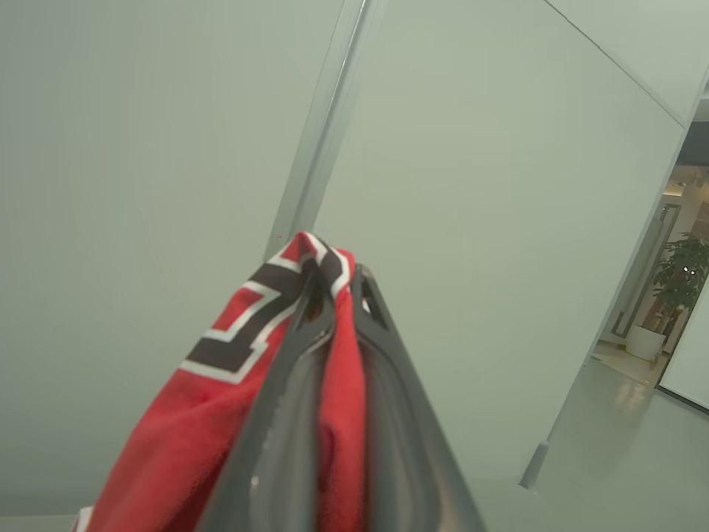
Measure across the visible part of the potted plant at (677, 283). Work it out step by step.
True span: about 131.2 cm
Edges: (646, 358), (697, 235)
Span in pixels = sqrt((697 - 646)^2 + (358 - 235)^2) = 133 px
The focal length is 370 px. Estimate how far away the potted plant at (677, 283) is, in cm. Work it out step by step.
Depth = focal length * true span / span in pixels = 370 * 131.2 / 133 = 365.0 cm
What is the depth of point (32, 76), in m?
0.430
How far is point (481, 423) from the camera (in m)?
0.961
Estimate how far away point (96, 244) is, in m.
0.509
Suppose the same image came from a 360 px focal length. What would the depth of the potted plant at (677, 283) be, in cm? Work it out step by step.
Depth = focal length * true span / span in pixels = 360 * 131.2 / 133 = 355.1 cm
